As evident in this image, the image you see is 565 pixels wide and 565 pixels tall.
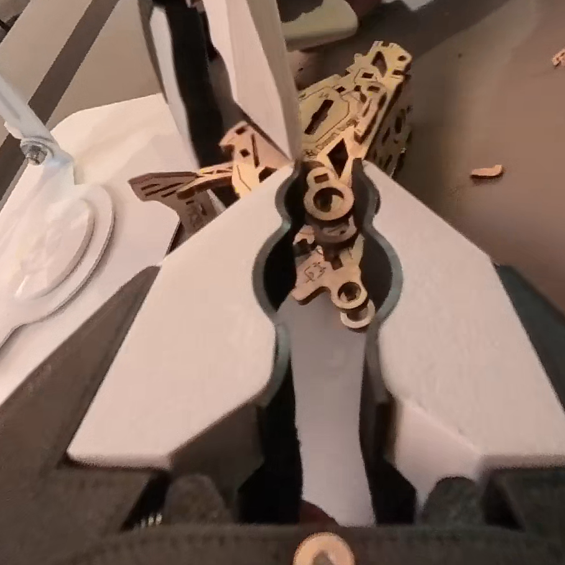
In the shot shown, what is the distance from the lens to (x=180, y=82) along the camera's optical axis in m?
0.203

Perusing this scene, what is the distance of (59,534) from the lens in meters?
0.062

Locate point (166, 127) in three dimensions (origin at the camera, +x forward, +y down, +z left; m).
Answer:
(0.296, -0.094, 0.068)

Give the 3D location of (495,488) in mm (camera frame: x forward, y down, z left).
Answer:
(62, 24, -26)

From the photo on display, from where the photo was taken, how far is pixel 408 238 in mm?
99

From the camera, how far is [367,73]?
0.567ft

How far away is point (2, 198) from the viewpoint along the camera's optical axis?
369mm

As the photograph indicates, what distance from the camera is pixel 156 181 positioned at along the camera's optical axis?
0.160 m

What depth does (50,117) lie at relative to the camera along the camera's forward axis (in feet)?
1.280

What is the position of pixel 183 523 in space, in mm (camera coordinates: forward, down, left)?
(61, 26, 11)

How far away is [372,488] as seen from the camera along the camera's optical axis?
0.519 ft

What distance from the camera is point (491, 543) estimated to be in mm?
53
